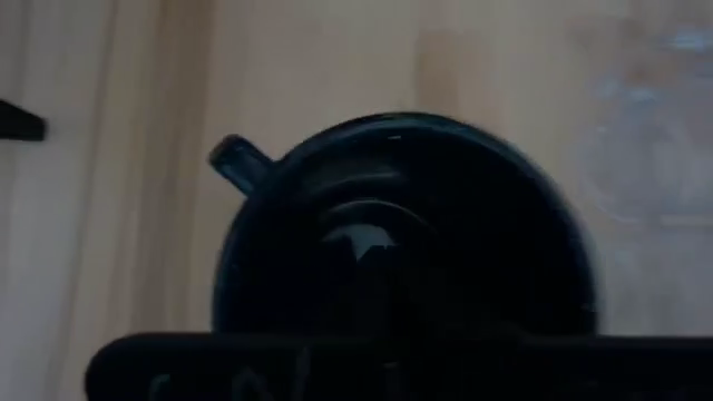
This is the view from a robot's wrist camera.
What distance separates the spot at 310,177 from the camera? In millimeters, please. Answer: It's 110 millimeters away.
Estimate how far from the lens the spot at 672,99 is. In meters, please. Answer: The camera is 0.215 meters from the spot at 672,99.
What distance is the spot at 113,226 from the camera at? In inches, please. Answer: Close to 6.6 inches.
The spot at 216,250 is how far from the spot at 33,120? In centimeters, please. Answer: My estimate is 9.9 centimeters.
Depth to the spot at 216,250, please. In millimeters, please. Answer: The spot at 216,250 sits about 171 millimeters away.
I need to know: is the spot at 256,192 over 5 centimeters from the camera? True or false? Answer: true
